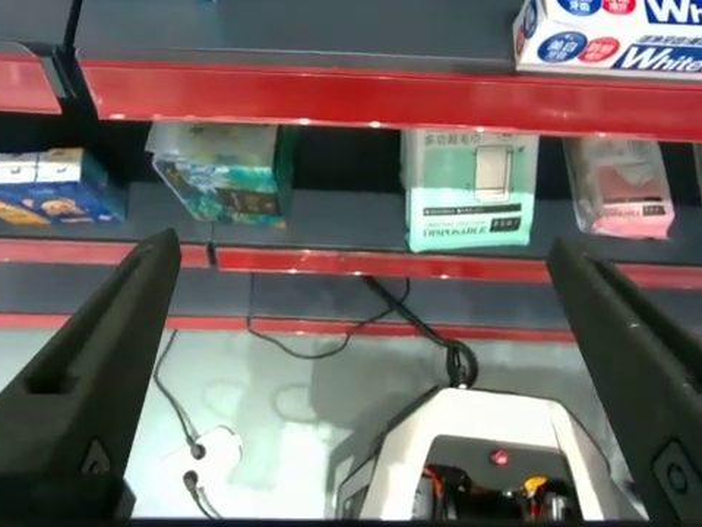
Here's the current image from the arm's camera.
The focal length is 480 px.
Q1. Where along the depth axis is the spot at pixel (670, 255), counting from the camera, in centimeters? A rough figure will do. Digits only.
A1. 73

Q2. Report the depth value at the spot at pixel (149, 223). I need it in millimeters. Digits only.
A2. 681

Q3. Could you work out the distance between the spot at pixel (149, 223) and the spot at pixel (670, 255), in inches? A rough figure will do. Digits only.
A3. 30

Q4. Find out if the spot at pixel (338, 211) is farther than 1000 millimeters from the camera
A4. no

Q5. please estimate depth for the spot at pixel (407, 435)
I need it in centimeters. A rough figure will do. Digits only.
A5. 92

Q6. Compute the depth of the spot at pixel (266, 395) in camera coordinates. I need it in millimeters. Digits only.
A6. 1130

